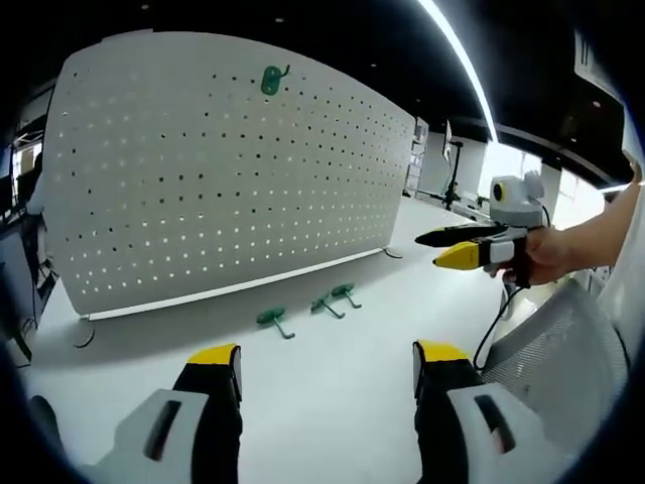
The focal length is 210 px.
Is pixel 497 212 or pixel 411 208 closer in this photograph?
pixel 497 212

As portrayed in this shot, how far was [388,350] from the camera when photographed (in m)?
0.252

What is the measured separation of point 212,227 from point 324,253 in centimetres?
22.7

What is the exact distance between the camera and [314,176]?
33.8 cm

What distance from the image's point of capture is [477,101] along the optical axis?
2.545 m

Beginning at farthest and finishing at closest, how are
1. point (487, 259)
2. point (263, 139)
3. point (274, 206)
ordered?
point (274, 206) → point (263, 139) → point (487, 259)

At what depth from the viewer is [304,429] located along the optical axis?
0.143 m

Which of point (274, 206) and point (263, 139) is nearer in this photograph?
point (263, 139)

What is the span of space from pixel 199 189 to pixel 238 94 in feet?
0.428

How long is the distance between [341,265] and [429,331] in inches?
9.12

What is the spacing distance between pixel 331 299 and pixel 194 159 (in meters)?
0.288

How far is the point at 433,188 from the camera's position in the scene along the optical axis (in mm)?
4518

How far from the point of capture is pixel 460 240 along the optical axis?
26.2cm

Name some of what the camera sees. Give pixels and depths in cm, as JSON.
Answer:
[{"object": "white table", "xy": [334, 383], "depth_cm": 19.8}, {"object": "pegboard", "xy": [222, 171], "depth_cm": 23.6}]

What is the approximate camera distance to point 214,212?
9.87 inches

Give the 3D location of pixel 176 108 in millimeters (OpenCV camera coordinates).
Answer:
(-170, -158, 160)

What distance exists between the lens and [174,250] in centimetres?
23.0

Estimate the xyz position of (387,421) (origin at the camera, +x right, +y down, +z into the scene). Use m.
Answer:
(0.063, 0.178, 0.154)
